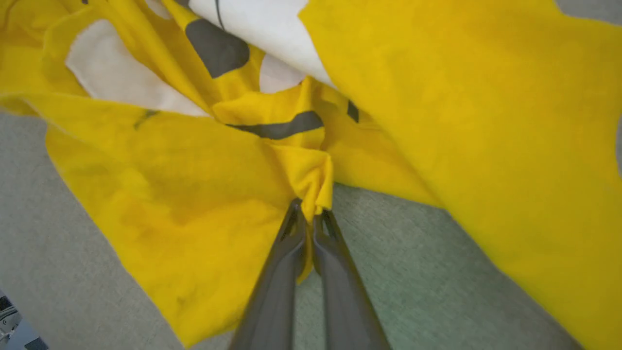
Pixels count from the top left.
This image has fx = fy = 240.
Where along the depth axis is the spot at 362,268, counting from the camera? Use a full sentence.
Answer:
The range from the camera to the spot at 362,268 is 113mm.
depth from camera for the spot at 417,213
Use a full sentence.
Answer:
The spot at 417,213 sits 115mm from the camera.
how far is the spot at 429,251 from the spot at 356,213 in real life
Use a full sentence.
Answer:
The real-world distance between the spot at 356,213 and the spot at 429,251 is approximately 39mm.
